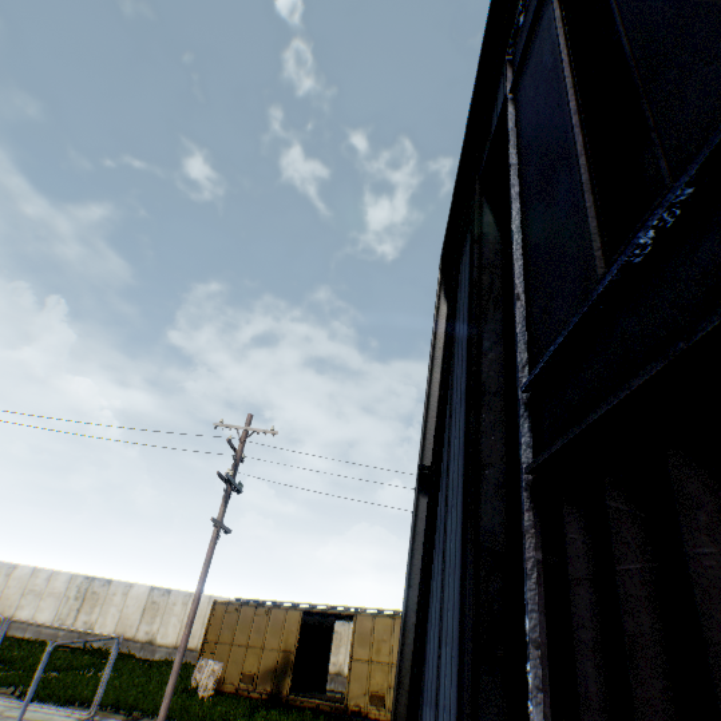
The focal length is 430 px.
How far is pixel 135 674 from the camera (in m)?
18.4

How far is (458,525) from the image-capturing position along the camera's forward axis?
6026 mm

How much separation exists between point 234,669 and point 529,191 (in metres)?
21.8

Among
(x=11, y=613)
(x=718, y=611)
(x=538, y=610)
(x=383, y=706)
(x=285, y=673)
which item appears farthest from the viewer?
(x=11, y=613)

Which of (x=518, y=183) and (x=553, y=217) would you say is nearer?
(x=553, y=217)

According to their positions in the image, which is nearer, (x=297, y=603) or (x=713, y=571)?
(x=713, y=571)

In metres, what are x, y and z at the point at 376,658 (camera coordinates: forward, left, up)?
(16.29, -0.66, -11.72)

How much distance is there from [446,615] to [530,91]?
678 cm

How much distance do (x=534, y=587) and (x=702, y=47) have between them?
3.03 meters

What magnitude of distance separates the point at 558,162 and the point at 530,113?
1579 mm

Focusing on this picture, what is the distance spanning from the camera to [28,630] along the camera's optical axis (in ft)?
79.6

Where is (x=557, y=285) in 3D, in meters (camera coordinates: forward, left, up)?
(3.26, -1.50, 0.56)

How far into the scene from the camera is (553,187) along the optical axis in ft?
12.1

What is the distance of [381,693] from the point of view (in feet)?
50.8

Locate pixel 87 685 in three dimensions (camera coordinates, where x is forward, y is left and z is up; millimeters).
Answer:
(15962, 10421, -12464)

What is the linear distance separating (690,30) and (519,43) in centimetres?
470

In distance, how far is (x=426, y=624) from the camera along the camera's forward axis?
23.7 feet

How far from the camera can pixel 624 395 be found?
2.02 m

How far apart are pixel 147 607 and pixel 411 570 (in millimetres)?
24246

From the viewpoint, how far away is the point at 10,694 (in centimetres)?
1406

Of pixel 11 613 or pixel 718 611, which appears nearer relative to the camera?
pixel 718 611

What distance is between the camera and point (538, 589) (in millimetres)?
2734

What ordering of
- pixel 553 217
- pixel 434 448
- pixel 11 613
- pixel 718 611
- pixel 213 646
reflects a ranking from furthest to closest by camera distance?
pixel 11 613, pixel 213 646, pixel 434 448, pixel 553 217, pixel 718 611
